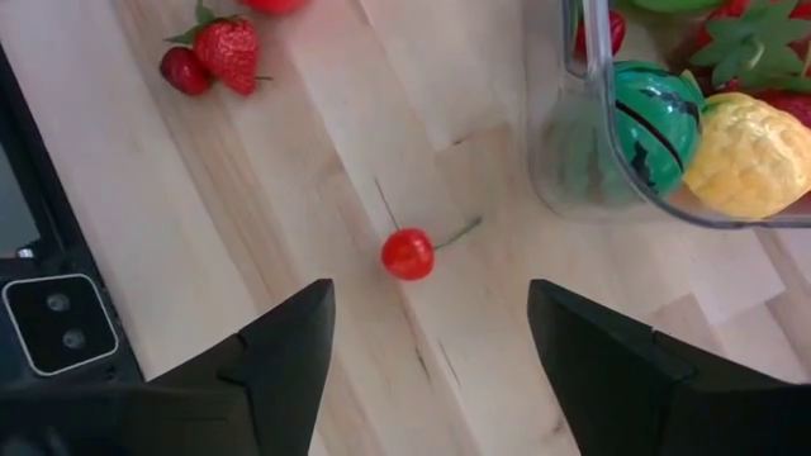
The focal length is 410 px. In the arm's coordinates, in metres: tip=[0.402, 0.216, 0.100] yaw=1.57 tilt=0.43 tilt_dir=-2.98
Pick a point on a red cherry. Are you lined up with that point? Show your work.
Red cherry: pixel (406, 253)
Where the gripper would land: (440, 276)
Error right in the picture ≈ -0.016 m
Error up in the picture ≈ 0.011 m
Picture right, in the arm's axes = (cos(yaw), sin(yaw)) = (cos(1.57), sin(1.57)) = (0.001, 1.000)
Picture up, in the arm's axes = (-sin(yaw), cos(yaw)) = (-1.000, 0.001)
Move = error right · picture right + error up · picture up = -0.016 · (0.001, 1.000) + 0.011 · (-1.000, 0.001) = (-0.011, -0.016) m
Target = tip + move = (0.402, 0.216) + (-0.011, -0.016) = (0.391, 0.200) m
Distance to move = √((-0.011)² + (-0.016)²) = 0.019 m
Lined up (within 0.02 m)? 0.019 < 0.02, so yes
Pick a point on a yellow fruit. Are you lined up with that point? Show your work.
Yellow fruit: pixel (748, 160)
Where the gripper would land: (440, 276)
Error right in the picture ≈ 0.126 m
Error up in the picture ≈ 0.050 m
Picture right, in the arm's axes = (cos(yaw), sin(yaw)) = (cos(1.57), sin(1.57)) = (0.001, 1.000)
Picture up, in the arm's axes = (-sin(yaw), cos(yaw)) = (-1.000, 0.001)
Move = error right · picture right + error up · picture up = 0.126 · (0.001, 1.000) + 0.050 · (-1.000, 0.001) = (-0.050, 0.126) m
Target = tip + move = (0.402, 0.216) + (-0.050, 0.126) = (0.352, 0.342) m
Distance to move = √((-0.050)² + 0.126²) = 0.136 m
Lined up (within 0.02 m)? 0.136 ≥ 0.02, so no
